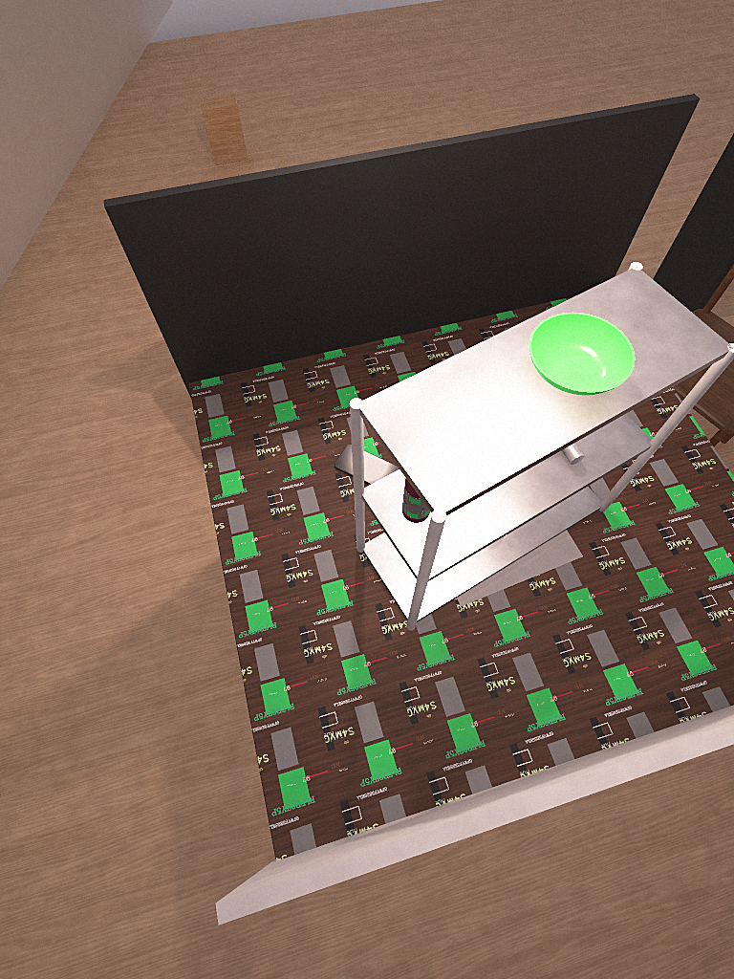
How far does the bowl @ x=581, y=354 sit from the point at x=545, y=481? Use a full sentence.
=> The distance of the point at x=545, y=481 from the bowl @ x=581, y=354 is about 26.2 centimetres.
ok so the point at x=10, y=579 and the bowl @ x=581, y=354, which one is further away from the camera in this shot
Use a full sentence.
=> Comparing how far the point at x=10, y=579 and the bowl @ x=581, y=354 are from the camera, the farther is the point at x=10, y=579.
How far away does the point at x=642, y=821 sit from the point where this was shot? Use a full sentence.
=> The camera sees the point at x=642, y=821 at a depth of 179.3 centimetres.
